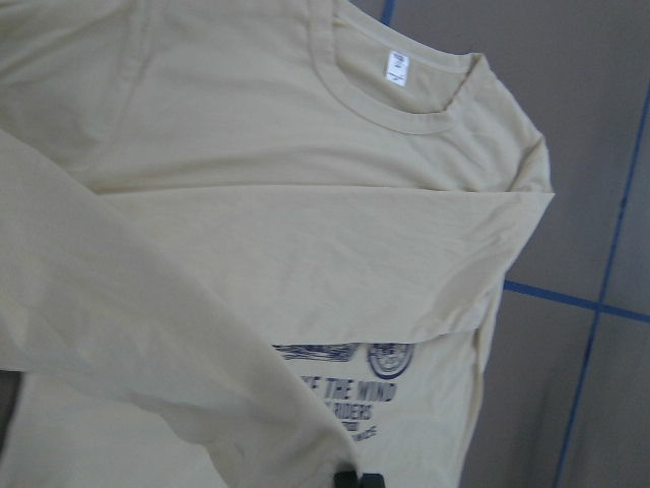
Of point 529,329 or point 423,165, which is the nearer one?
point 423,165

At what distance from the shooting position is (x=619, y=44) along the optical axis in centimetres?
54.7

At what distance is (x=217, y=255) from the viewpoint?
13.05 inches

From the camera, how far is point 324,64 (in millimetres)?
362

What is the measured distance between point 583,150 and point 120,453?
54.0cm

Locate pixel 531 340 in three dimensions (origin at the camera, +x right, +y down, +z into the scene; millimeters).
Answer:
(227, 103, 520)

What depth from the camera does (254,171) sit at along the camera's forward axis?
34.1cm

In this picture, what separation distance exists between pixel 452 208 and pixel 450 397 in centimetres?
18.5

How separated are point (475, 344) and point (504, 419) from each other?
105mm

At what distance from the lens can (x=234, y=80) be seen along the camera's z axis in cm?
32.9

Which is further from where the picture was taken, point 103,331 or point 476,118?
point 476,118

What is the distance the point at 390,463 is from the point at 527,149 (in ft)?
1.09

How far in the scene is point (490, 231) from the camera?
455mm

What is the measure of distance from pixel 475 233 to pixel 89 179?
33.2 centimetres

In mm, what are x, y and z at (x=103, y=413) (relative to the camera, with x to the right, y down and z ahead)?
(-144, 108, 306)

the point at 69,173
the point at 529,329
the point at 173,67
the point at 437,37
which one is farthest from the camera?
the point at 529,329

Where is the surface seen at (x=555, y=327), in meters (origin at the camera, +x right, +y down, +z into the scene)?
(0.262, 0.093, 0.539)

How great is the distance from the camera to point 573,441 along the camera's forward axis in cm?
58.1

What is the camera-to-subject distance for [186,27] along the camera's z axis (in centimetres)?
31.0

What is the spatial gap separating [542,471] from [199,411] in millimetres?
518

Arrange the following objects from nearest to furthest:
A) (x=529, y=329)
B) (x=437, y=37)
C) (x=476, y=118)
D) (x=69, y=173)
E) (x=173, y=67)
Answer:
(x=69, y=173), (x=173, y=67), (x=437, y=37), (x=476, y=118), (x=529, y=329)

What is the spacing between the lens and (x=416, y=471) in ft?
1.49

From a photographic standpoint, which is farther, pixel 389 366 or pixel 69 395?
pixel 389 366
